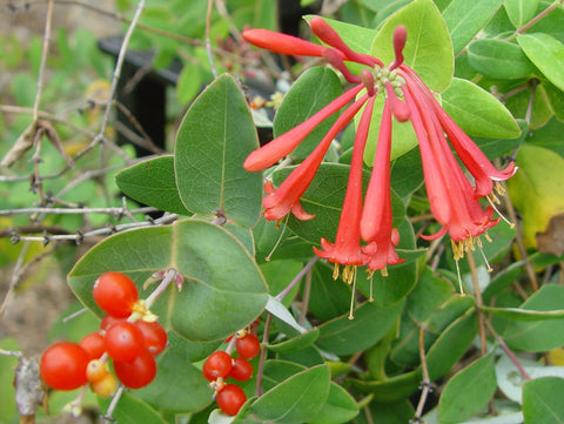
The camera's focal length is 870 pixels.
Between the thin twig located at (99, 230) and the berry cluster located at (109, 343), the one that comes first in depth is the berry cluster.
The vector from the thin twig located at (99, 230) to the green oval leaf located at (202, 269) has a length of 7.5 cm.
The actual distance between the red tubular flower located at (349, 209) and the honeysuckle flower cluster located at (375, 207) is close to 1.7 cm.
A straight line from the berry cluster located at (109, 343) to the point at (435, 329) would be 12.8 cm long.
Measured from the camera, the closer of the point at (435, 329) and the honeysuckle flower cluster located at (375, 207) is the honeysuckle flower cluster located at (375, 207).
Of the point at (79, 281) and the point at (518, 15), the one nearer the lens is the point at (79, 281).
The green oval leaf located at (202, 269) is at a depth of 21.2 cm.
